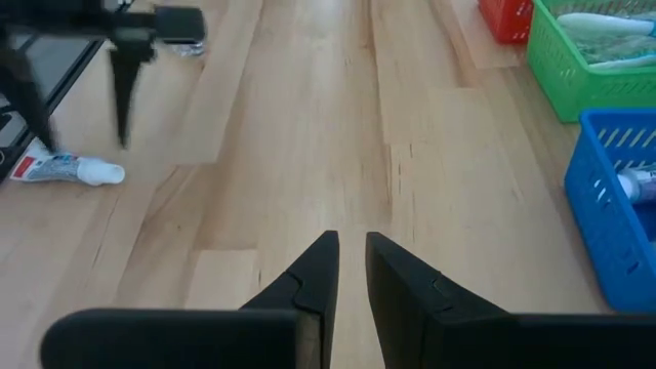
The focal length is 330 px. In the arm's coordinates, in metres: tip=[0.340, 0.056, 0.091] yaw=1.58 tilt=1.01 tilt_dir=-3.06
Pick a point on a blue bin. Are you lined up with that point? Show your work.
Blue bin: pixel (616, 145)
Going straight down, the gripper lands at: (363, 325)
Offset right in the image ≈ 0.164 m
Offset up in the image ≈ 0.092 m
Image right, in the arm's axes = (cos(yaw), sin(yaw)) = (cos(1.58), sin(1.58)) = (-0.009, 1.000)
Image up, in the arm's axes = (-sin(yaw), cos(yaw)) = (-1.000, -0.009)
Move = offset right × image right + offset up × image up = 0.164 × (-0.009, 1.000) + 0.092 × (-1.000, -0.009) = (-0.093, 0.163) m
New position = tip + move = (0.340, 0.056) + (-0.093, 0.163) = (0.247, 0.219) m
Distance to move = √((-0.093)² + 0.163²) = 0.188 m
Lined up (within 0.02 m)? 0.188 ≥ 0.02, so no
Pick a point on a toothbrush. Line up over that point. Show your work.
Toothbrush: pixel (584, 22)
Going straight down, the gripper lands at: (363, 325)
Offset right in the image ≈ 0.190 m
Offset up in the image ≈ 0.210 m
Image right, in the arm's axes = (cos(yaw), sin(yaw)) = (cos(1.58), sin(1.58)) = (-0.009, 1.000)
Image up, in the arm's axes = (-sin(yaw), cos(yaw)) = (-1.000, -0.009)
Move = offset right × image right + offset up × image up = 0.190 × (-0.009, 1.000) + 0.210 × (-1.000, -0.009) = (-0.212, 0.188) m
New position = tip + move = (0.340, 0.056) + (-0.212, 0.188) = (0.128, 0.244) m
Distance to move = √((-0.212)² + 0.188²) = 0.283 m
Lined up before the move (within 0.02 m)? 0.283 ≥ 0.02, so no
